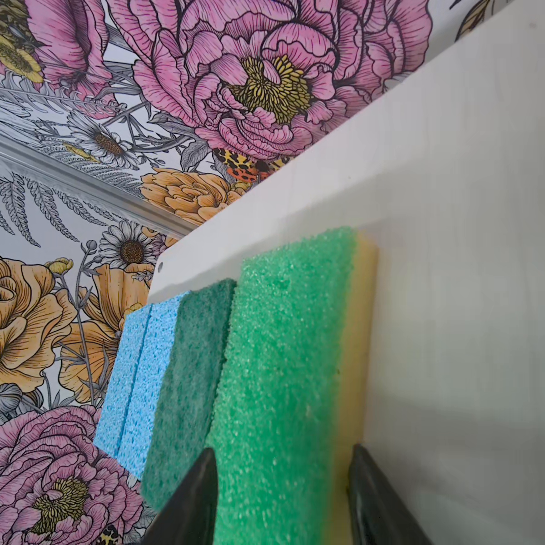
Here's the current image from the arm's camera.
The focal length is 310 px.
- How far does the green-topped sponge at 286,432 sit from the gripper fingertips?
- 0.5 inches
- Tell me how far the end effector's fingertips are from the dark green sponge at 183,417.
- 3.6 inches
- my fingertips and the blue sponge at 110,426, less than 5 inches apart?
- No
